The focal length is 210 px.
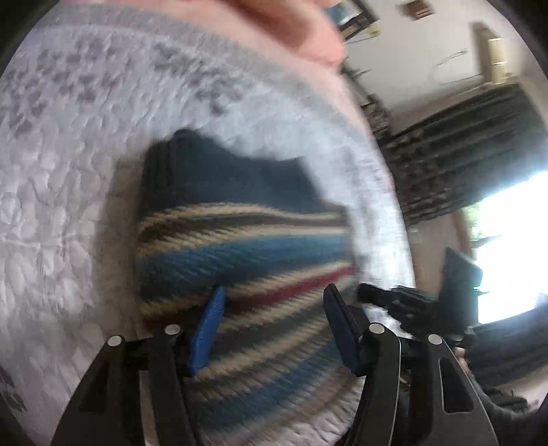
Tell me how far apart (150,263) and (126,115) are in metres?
0.133

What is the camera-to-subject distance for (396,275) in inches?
17.70

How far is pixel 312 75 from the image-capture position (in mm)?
494

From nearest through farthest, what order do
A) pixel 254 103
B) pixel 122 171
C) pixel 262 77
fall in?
pixel 122 171 < pixel 254 103 < pixel 262 77

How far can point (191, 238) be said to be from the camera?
0.112 metres

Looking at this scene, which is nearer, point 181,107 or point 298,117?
point 181,107

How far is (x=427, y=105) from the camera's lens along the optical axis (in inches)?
68.07

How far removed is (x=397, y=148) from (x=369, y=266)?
247.6cm

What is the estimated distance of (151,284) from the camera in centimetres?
9.5

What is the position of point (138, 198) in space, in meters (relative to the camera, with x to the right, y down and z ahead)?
(-0.094, -0.024, 0.123)

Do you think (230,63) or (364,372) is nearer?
(364,372)

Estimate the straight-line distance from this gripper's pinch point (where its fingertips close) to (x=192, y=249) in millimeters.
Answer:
55

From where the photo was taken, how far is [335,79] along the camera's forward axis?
2.296 ft

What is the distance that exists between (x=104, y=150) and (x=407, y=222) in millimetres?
2497

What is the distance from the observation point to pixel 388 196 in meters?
0.582

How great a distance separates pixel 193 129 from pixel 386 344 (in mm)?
208

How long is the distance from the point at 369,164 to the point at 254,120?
0.422 metres

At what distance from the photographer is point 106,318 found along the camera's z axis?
88mm

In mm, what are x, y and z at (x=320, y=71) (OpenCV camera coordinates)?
(163, -574, 579)

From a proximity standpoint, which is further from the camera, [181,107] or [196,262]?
[181,107]

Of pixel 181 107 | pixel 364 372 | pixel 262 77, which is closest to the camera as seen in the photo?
pixel 364 372

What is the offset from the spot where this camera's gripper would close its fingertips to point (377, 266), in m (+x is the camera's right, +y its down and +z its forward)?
(0.199, 0.029, 0.238)

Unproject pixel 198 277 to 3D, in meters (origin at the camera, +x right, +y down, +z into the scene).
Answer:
(-0.042, 0.024, 0.109)

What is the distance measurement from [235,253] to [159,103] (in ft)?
0.520

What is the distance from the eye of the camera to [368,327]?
73 millimetres

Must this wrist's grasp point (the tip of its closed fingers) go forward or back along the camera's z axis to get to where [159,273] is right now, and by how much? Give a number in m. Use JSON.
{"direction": "back", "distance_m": 0.035}

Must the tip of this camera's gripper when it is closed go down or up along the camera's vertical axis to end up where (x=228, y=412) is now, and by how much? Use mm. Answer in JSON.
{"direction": "down", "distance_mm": 84}
